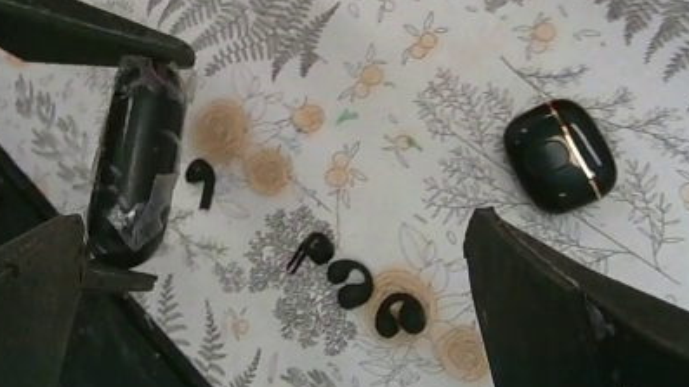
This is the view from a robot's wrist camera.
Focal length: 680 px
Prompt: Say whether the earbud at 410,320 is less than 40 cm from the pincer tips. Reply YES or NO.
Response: YES

